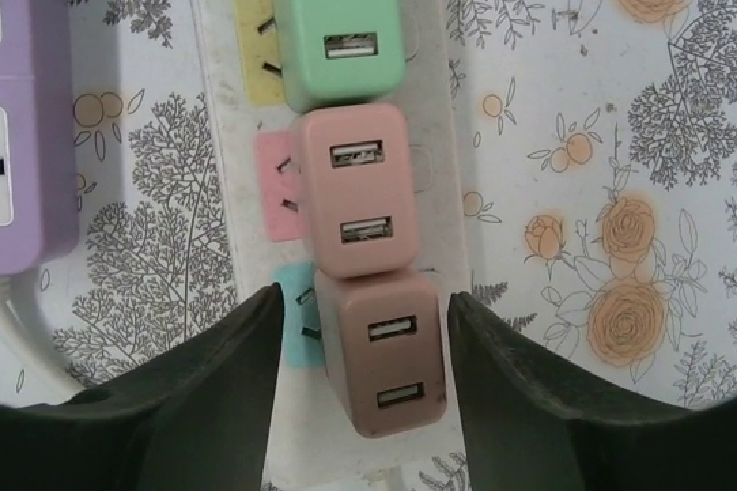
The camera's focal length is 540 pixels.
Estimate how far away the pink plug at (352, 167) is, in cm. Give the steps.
True span ~ 4.0 cm
Edge pixels: (344, 107), (368, 275)
Span in pixels = sqrt((368 - 344)**2 + (275 - 107)**2) = 170 px
Distance from the camera = focal length * true span / span in pixels = 540 * 4.0 / 170 = 12.7 cm
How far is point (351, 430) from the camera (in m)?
0.181
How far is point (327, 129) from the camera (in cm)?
12.0
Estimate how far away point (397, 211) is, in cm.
12.7
